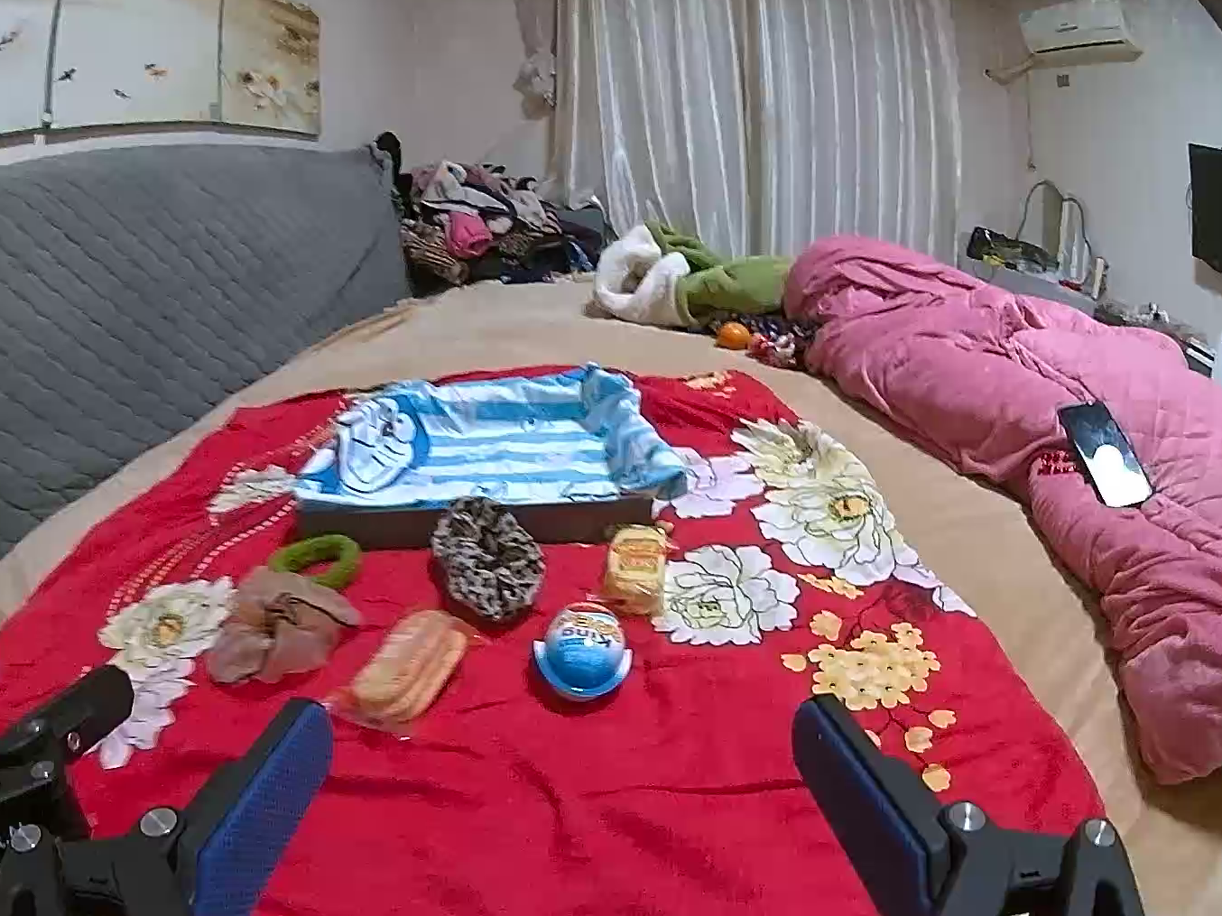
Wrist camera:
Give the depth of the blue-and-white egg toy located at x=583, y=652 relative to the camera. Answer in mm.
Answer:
285 mm
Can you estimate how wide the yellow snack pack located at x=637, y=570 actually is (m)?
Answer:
0.040 m
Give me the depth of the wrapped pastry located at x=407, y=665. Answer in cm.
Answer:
28.3 cm
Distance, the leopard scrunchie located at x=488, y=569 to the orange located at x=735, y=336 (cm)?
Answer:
83.2 cm
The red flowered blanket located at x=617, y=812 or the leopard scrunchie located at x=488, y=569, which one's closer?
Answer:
the red flowered blanket
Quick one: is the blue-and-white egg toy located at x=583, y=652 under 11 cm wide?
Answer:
yes
